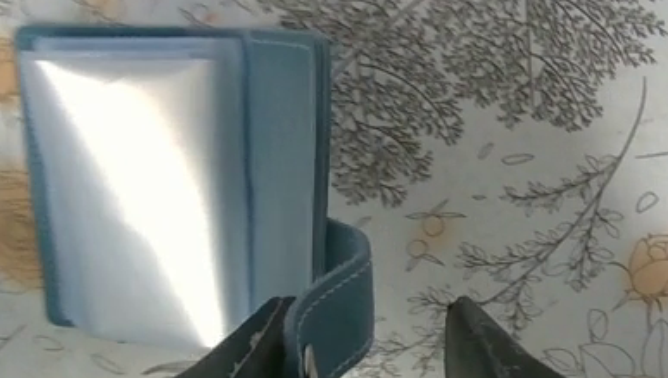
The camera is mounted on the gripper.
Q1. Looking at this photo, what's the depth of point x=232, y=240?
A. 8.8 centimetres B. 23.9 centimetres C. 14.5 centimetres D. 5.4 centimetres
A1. B. 23.9 centimetres

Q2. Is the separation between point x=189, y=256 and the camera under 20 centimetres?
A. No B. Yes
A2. A. No

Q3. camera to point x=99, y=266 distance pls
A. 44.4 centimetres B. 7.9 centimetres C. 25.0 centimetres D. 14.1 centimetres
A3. C. 25.0 centimetres

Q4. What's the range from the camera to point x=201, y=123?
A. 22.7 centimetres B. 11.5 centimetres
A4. A. 22.7 centimetres

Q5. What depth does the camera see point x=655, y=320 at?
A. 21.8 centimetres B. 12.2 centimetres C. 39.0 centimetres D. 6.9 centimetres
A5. A. 21.8 centimetres

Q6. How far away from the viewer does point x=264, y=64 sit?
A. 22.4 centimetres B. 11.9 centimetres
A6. A. 22.4 centimetres

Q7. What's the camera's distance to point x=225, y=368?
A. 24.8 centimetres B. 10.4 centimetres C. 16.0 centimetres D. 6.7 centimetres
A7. B. 10.4 centimetres

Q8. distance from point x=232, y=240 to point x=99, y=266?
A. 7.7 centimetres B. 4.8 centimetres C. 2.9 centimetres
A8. B. 4.8 centimetres

